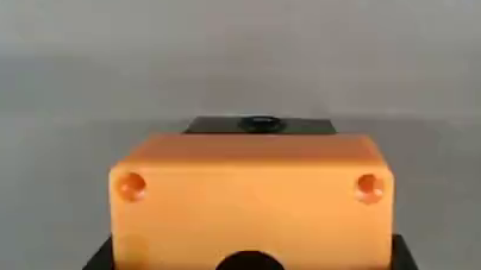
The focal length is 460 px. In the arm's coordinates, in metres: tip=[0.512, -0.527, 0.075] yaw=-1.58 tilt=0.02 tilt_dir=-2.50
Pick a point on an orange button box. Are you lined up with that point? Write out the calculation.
Orange button box: at (251, 208)
Spot straight below the gripper: (259, 245)
Gap right in the image: about 0.000 m
Gap up in the image: about 0.025 m
Image right, in the arm's axes = (cos(yaw), sin(yaw)) = (cos(-1.58), sin(-1.58)) = (-0.009, -1.000)
Image up, in the arm's axes = (-sin(yaw), cos(yaw)) = (1.000, -0.009)
Move = gap right * image right + gap up * image up = 0.000 * (-0.009, -1.000) + 0.025 * (1.000, -0.009) = (0.025, 0.000) m
New position = tip + move = (0.512, -0.527) + (0.025, 0.000) = (0.537, -0.527) m
Distance to move = sqrt(0.025^2 + 0.000^2) = 0.025 m
Lined up (within 0.02 m)? 0.025 >= 0.02, so no
